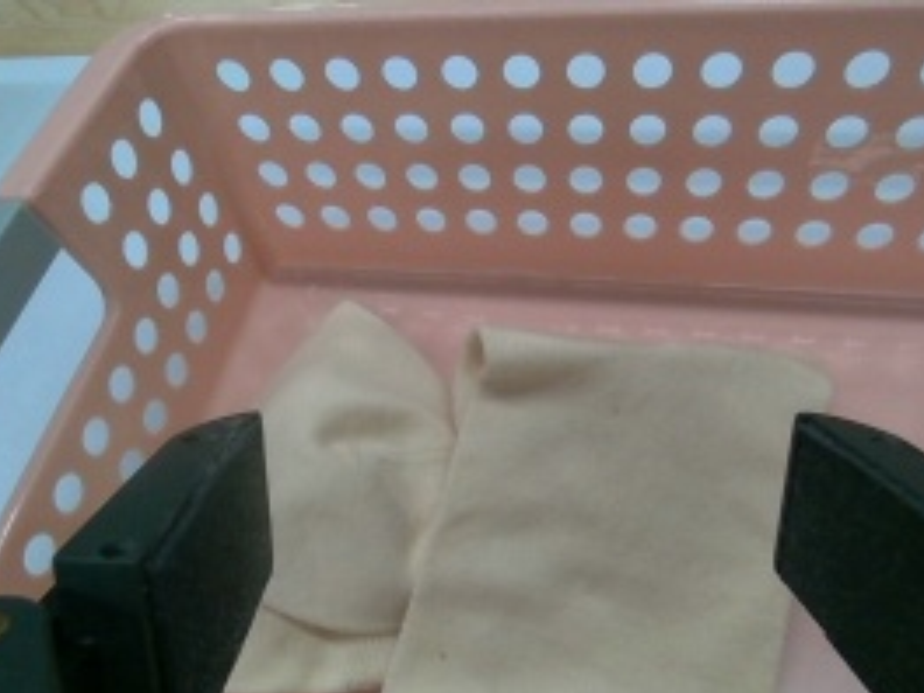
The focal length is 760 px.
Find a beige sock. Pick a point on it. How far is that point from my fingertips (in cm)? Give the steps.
Where the fingertips would meet: at (523, 464), depth ≈ 11.2 cm
Beige sock: at (582, 684), depth ≈ 16.0 cm
Ahead = object depth - fingertip depth = 16.0 - 11.2 = 4.8 cm
Right of the fingertips ≈ 1.6 cm
Down from the fingertips ≈ 4.9 cm
Straight-line distance = sqrt(ahead^2 + right^2 + down^2) = sqrt(4.8^2 + 1.6^2 + 4.9^2) = 7.0 cm
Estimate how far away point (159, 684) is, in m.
0.070
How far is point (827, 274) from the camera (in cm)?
20.9
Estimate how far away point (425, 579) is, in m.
0.163
